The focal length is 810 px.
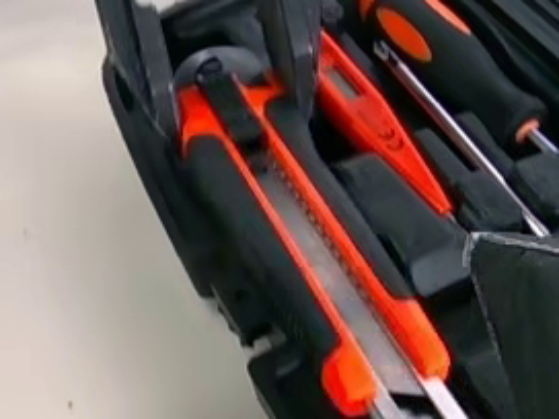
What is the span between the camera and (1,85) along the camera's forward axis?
1.029 feet

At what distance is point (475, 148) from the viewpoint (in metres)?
0.262

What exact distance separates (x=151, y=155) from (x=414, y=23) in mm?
106

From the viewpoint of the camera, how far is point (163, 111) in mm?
248

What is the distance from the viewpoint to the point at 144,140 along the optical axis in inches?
9.99

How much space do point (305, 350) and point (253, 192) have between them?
0.164ft

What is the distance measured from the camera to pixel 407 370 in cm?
21.3

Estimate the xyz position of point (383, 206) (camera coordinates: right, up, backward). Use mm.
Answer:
(30, 1, -244)

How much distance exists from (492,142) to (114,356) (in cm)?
13.4

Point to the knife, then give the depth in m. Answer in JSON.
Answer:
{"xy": [309, 255], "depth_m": 0.231}

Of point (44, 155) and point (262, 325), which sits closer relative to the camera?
point (262, 325)

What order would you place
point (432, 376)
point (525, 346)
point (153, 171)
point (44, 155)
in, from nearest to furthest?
point (525, 346) < point (432, 376) < point (153, 171) < point (44, 155)

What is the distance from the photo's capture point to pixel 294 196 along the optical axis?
9.53 inches

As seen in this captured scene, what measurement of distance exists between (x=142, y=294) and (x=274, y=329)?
0.184 ft

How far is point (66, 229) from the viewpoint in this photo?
0.884 ft

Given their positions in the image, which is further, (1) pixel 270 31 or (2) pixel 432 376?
(1) pixel 270 31

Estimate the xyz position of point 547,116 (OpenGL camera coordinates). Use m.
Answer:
(0.084, 0.029, -0.272)

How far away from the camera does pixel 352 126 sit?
0.266m
